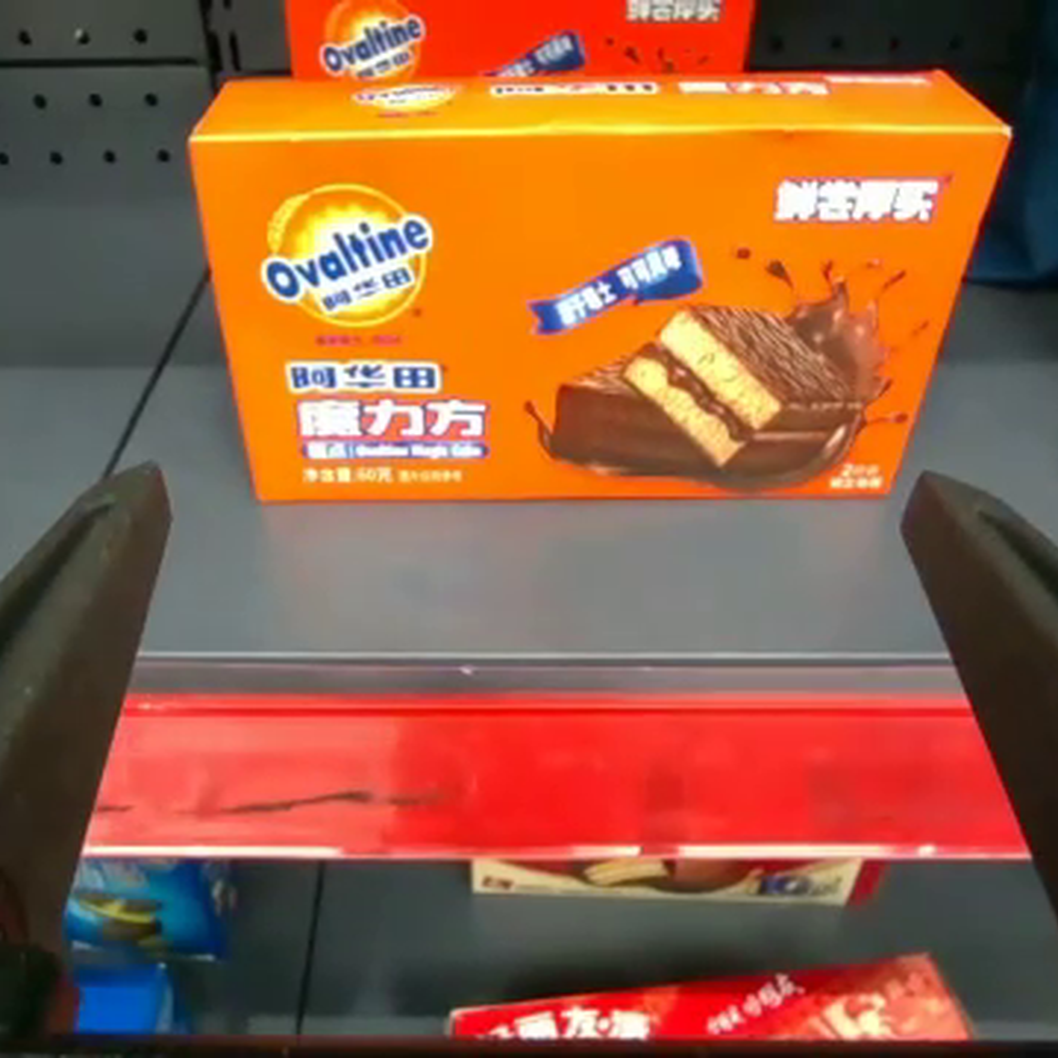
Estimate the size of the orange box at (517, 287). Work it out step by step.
Real size ≈ 18.4 cm
Edge pixels: (217, 290), (960, 284)
Size in the image = √((960 - 217)² + (290 - 284)²) = 743 px
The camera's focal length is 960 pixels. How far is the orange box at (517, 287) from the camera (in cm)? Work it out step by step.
Depth = focal length × real size / size in the image = 960 × 18.4 / 743 = 23.8 cm
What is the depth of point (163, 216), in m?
0.43
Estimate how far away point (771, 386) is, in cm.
25.6
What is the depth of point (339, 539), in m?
0.27
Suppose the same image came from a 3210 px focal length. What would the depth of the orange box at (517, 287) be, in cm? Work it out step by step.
Depth = focal length × real size / size in the image = 3210 × 18.4 / 743 = 79.5 cm
